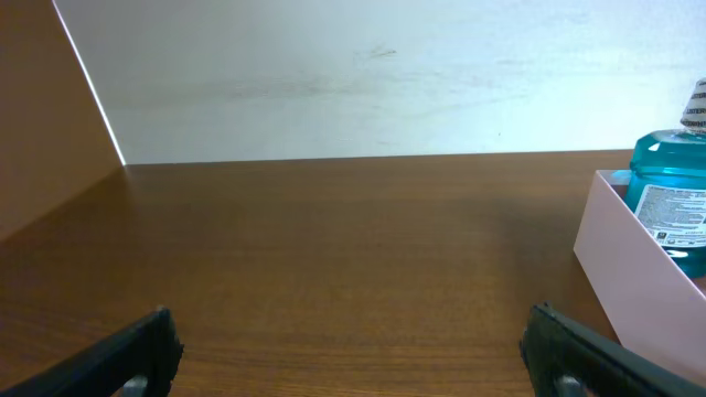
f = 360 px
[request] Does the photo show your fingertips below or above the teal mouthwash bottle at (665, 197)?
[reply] Below
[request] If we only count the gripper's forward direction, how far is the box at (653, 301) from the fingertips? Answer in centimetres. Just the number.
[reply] 11
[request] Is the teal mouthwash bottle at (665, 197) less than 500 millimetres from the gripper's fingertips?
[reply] Yep
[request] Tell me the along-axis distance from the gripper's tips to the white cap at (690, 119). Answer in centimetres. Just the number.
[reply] 19
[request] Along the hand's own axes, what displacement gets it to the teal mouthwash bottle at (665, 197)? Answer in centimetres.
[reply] right: 25, down: 5 and forward: 19
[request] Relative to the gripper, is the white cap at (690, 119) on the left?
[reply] Nope
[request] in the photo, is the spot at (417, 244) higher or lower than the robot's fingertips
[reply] Higher
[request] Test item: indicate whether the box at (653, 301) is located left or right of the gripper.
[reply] right
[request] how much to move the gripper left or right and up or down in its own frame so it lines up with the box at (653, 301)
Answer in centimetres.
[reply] right: 20 and down: 9
